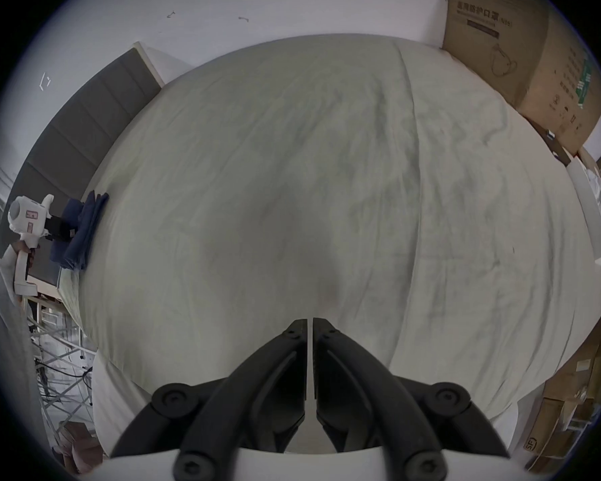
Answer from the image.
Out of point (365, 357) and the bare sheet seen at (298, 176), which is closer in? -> I'd say point (365, 357).
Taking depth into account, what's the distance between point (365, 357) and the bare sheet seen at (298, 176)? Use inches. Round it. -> ~7 inches
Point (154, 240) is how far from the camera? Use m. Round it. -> It's roughly 0.20 meters from the lens.
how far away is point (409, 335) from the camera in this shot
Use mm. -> 119 millimeters from the camera.
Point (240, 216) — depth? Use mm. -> Close to 183 millimeters.
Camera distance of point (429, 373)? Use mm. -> Depth: 104 millimeters.
